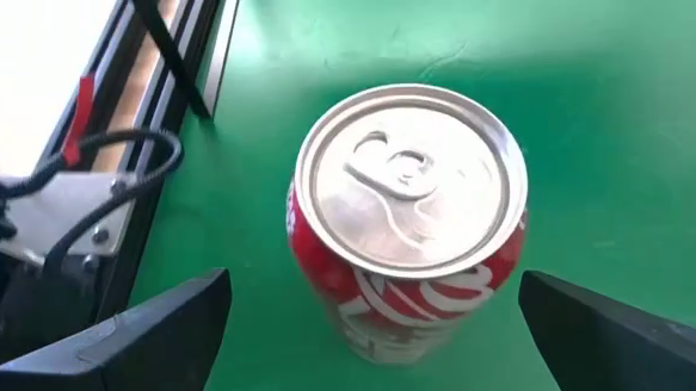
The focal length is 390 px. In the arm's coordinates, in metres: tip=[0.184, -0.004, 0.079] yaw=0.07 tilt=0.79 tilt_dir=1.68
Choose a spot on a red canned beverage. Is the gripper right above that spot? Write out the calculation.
Red canned beverage: pixel (407, 227)
Where the gripper would land: (377, 285)
Gap right in the image ≈ 0.005 m
Gap up in the image ≈ 0.007 m
Image right, in the arm's axes = (cos(yaw), sin(yaw)) = (cos(0.07), sin(0.07)) = (0.998, 0.070)
Image up, in the arm's axes = (-sin(yaw), cos(yaw)) = (-0.070, 0.998)
Move = gap right × image right + gap up × image up = 0.005 × (0.998, 0.070) + 0.007 × (-0.070, 0.998) = (0.005, 0.007) m
Target = tip + move = (0.184, -0.004) + (0.005, 0.007) = (0.189, 0.003) m
Length of the move = √(0.005² + 0.007²) = 0.009 m
Lined up (within 0.02 m)? 0.009 < 0.02, so yes
